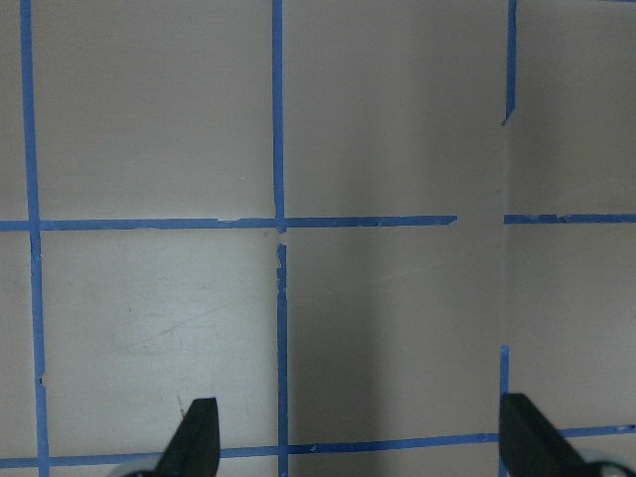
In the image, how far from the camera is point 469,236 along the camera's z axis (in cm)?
48.7

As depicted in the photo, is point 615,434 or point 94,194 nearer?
point 94,194

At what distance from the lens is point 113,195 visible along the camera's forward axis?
1.487 ft

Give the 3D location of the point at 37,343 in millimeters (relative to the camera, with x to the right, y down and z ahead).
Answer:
(-281, 102, 455)

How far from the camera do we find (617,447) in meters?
0.52

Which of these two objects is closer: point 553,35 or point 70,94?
point 70,94

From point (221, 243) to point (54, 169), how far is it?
17.5 cm

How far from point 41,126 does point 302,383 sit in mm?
362

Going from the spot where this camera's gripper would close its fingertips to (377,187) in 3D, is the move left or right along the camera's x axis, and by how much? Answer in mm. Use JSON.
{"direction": "right", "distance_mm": 46}

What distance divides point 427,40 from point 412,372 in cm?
34.6

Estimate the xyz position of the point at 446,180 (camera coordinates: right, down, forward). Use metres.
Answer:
(0.132, -0.063, 0.482)

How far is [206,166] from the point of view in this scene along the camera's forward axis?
459 mm

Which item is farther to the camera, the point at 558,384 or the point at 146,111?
the point at 558,384

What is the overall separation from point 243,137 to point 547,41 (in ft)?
1.09

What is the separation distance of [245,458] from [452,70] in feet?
1.50

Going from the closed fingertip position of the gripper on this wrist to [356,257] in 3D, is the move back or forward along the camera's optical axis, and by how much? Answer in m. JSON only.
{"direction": "forward", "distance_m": 0.318}

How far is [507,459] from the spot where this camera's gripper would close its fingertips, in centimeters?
5.0

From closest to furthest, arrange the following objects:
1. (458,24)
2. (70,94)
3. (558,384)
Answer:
(70,94) < (458,24) < (558,384)

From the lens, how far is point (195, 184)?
0.46 meters

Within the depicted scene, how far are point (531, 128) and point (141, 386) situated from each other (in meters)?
0.48

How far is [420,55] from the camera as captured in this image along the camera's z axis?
472 mm

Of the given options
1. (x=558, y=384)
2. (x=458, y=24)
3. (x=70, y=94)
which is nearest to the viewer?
(x=70, y=94)

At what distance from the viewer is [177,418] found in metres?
0.47

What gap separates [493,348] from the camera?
0.50 m

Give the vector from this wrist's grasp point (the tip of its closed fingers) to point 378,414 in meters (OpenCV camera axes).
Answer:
(0.048, 0.128, 0.330)

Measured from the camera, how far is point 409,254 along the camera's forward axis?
48.3 centimetres

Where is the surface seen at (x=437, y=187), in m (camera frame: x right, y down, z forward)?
(0.122, -0.055, 0.481)
